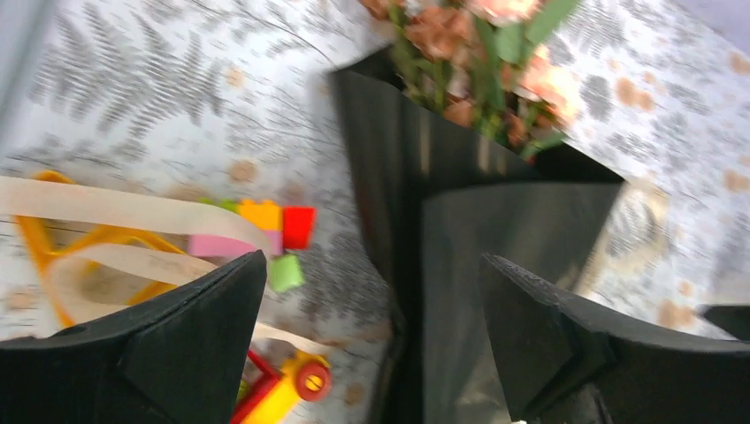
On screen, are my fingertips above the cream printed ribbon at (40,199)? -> No.
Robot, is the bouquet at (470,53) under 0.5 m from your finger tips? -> Yes.
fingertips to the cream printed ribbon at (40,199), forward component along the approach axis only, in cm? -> About 8.9 cm.
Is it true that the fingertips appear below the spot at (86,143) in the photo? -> Yes.
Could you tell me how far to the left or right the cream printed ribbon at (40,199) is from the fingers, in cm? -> Left by 22.4 cm.
